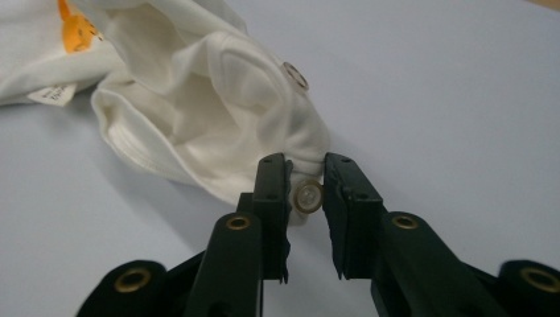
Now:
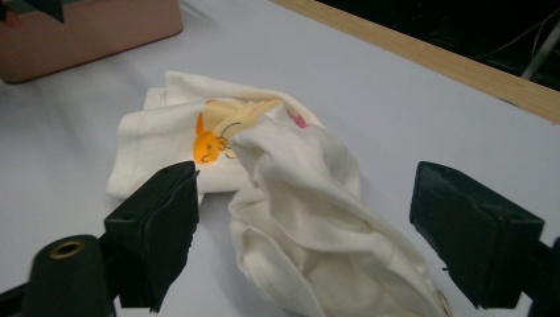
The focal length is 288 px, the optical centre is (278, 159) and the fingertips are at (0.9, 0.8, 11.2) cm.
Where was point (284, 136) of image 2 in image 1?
out of view
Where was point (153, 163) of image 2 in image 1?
[12, 57]
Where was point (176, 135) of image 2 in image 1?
[34, 21]
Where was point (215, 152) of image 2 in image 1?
[88, 38]
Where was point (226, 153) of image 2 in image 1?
[99, 37]
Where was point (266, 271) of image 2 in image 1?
[130, 139]
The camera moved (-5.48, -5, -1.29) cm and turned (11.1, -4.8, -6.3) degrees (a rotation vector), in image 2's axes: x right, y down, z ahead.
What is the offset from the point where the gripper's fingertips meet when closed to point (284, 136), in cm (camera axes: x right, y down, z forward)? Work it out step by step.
Match in image 1: out of view, so can't triangulate
Depth by eye ≈ 16.0 cm
Right of the camera = (x - centre x) × depth / focal length = (284 - 278) × 16.0 / 288 = 0.3 cm
Down from the camera = (y - centre y) × depth / focal length = (136 - 159) × 16.0 / 288 = -1.3 cm
Offset = (right, down, depth) - fingertips = (0.3, -1.3, 16.0) - (0.9, 0.8, 11.2) = (-0.6, -2.1, 4.8) cm
Between the fingers? no
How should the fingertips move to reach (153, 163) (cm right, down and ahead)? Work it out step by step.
Match in image 1: (12, 57)
Lens distortion: small
With the camera's turn undone = (12, 57) rotated by (-11.1, 4.8, 6.3) degrees = (74, 97)
Disparity in x = 74 - 153 = -79 px
Pixels from centre = 74 - 278 = -204 px
Depth = (focal length × move right - pixels from centre × move ahead) / disparity = (288 × (-5.48) - (-204) × (-1.29)) / (-79) = (-1578.24 - 263.16) / (-79) = -1841.4 / (-79) = 23.3 cm
Right of the camera = (x - centre x) × depth / focal length = (153 - 278) × 23.3 / 288 = -10.1 cm
Down from the camera = (y - centre y) × depth / focal length = (163 - 159) × 23.3 / 288 = 0.3 cm
Offset = (right, down, depth) - fingertips = (-10.1, 0.3, 23.3) - (0.9, 0.8, 11.2) = (-11.0, -0.5, 12.1) cm
Between the fingers? no
